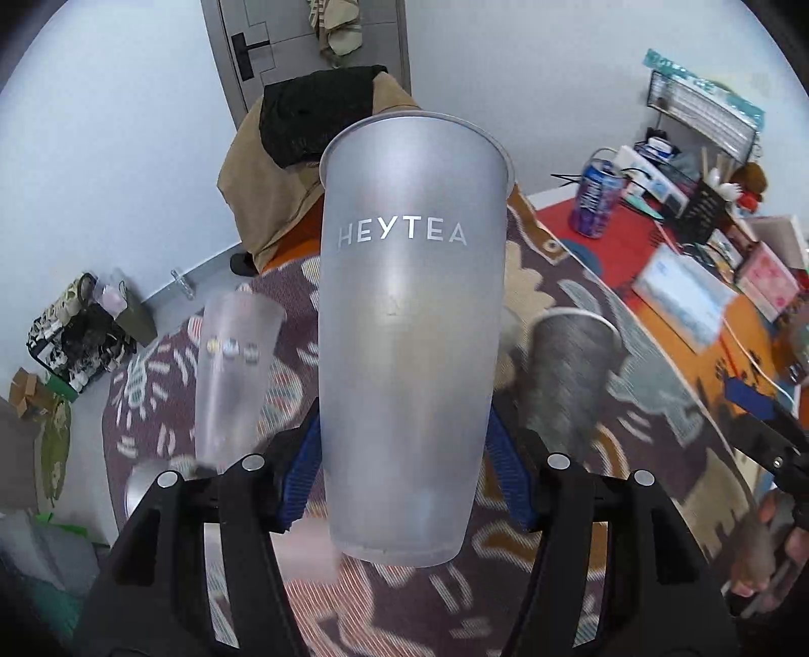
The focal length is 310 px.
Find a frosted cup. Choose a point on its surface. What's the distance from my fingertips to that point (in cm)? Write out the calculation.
Where the fingertips would meet: at (403, 405), depth ≈ 13.1 cm
Frosted cup: at (417, 185), depth ≈ 8.9 cm
Ahead = object depth - fingertip depth = 8.9 - 13.1 = -4.2 cm
Right of the fingertips ≈ 0.4 cm
Down from the fingertips ≈ -7.7 cm
Distance = sqrt(ahead^2 + right^2 + down^2) = sqrt((-4.2)^2 + 0.4^2 + (-7.7)^2) = 8.8 cm
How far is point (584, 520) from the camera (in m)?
0.05
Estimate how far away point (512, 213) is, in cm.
38.3
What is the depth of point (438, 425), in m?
0.09
